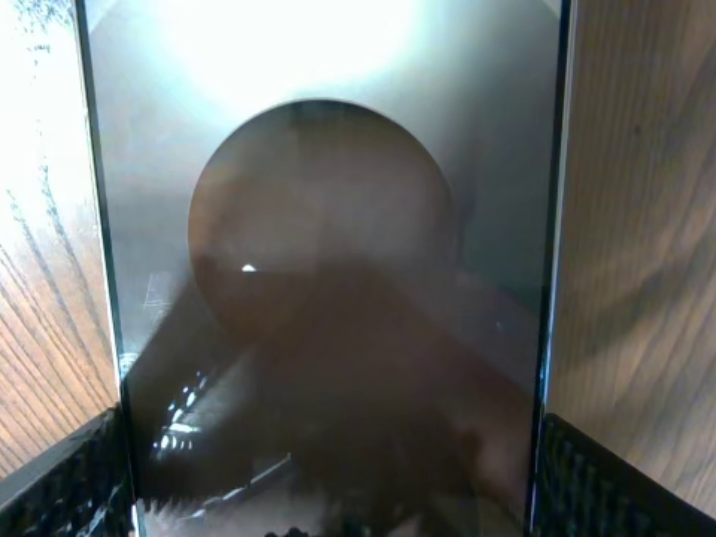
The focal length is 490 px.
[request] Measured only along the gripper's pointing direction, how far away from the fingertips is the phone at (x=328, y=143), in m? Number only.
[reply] 0.012
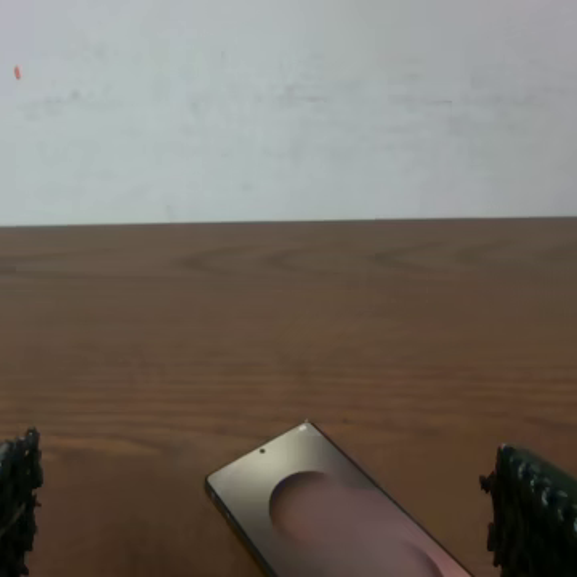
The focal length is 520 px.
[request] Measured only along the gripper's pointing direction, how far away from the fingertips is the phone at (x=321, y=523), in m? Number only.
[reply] 0.118
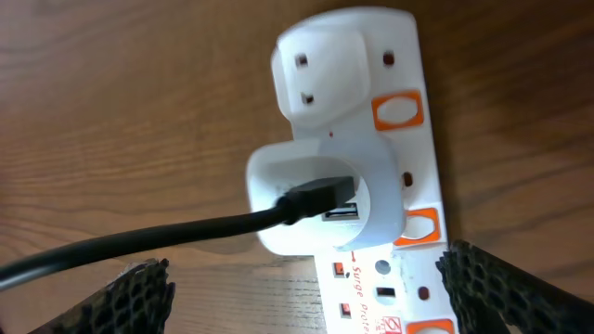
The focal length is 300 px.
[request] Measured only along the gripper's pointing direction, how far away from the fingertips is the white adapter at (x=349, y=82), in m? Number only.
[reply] 0.068
